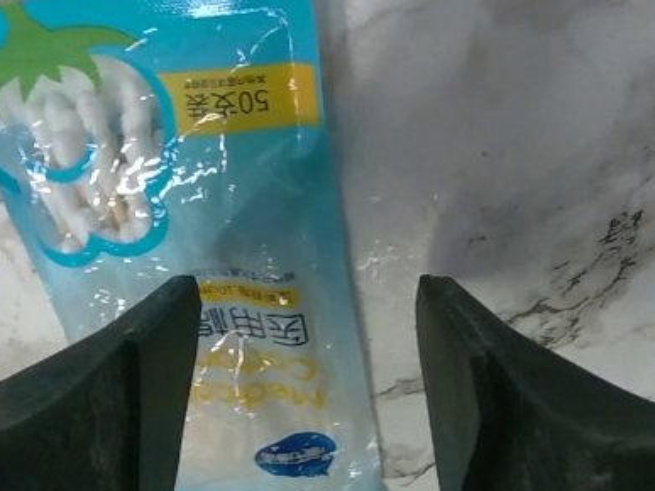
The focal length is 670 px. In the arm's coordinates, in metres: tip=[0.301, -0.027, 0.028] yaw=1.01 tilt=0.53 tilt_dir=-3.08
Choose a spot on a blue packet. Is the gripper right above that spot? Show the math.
Blue packet: pixel (144, 119)
Spot straight below the gripper: (324, 263)
Gap right in the picture: about -0.038 m
Gap up in the picture: about 0.035 m
Picture right, in the arm's axes = (cos(yaw), sin(yaw)) = (cos(1.01), sin(1.01)) = (0.532, 0.847)
Picture up, in the arm's axes = (-sin(yaw), cos(yaw)) = (-0.847, 0.532)
Move = gap right * picture right + gap up * picture up = -0.038 * (0.532, 0.847) + 0.035 * (-0.847, 0.532) = (-0.050, -0.014) m
New position = tip + move = (0.301, -0.027) + (-0.050, -0.014) = (0.251, -0.041) m
Length of the move = sqrt((-0.050)^2 + (-0.014)^2) = 0.052 m
Lined up (within 0.02 m)? 0.052 >= 0.02, so no
